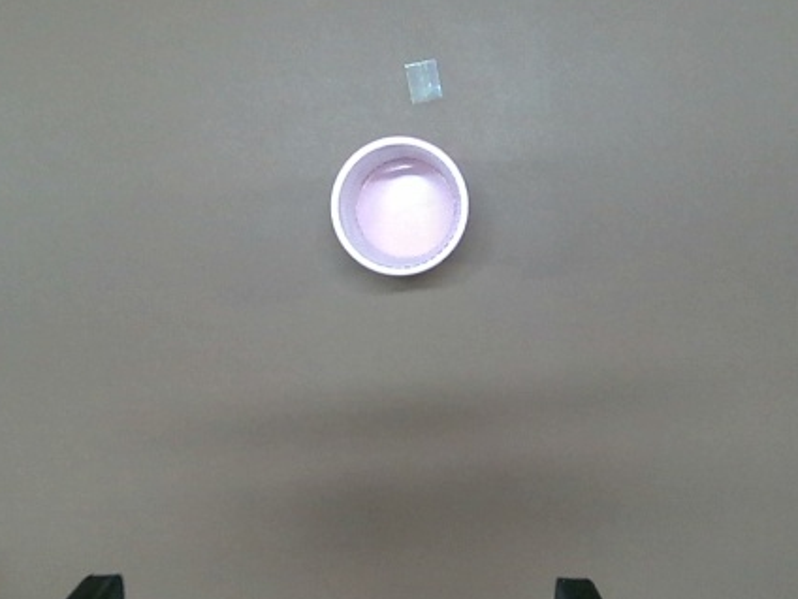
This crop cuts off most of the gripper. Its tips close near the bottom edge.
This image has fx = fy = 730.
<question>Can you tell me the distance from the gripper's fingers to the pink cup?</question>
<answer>about 431 mm</answer>
